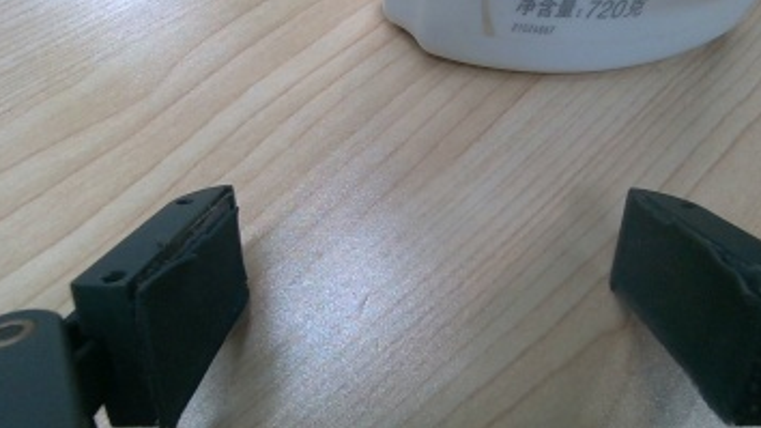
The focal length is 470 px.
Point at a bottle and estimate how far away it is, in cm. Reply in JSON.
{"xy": [549, 18], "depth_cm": 10.8}
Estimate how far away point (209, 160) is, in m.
0.11
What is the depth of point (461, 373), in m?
0.10
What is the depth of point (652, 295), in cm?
8.0
